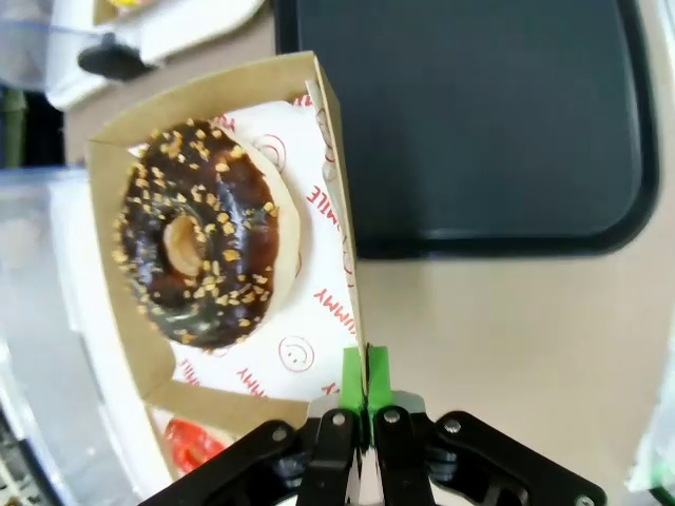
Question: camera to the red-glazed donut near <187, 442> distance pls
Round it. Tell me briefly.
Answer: The red-glazed donut near <187, 442> sits about 13 in away.

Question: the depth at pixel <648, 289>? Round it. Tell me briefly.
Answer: That's 8 in.

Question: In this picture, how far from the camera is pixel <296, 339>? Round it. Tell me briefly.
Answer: Pixel <296, 339> sits about 6 in away.

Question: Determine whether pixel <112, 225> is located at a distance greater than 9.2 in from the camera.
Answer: Nope.

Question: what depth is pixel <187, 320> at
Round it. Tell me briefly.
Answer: It's 5 in away.

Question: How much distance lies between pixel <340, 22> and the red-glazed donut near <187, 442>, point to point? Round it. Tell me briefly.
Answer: roughly 16 in

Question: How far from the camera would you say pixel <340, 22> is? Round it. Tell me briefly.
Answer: The camera is 10 in from pixel <340, 22>.

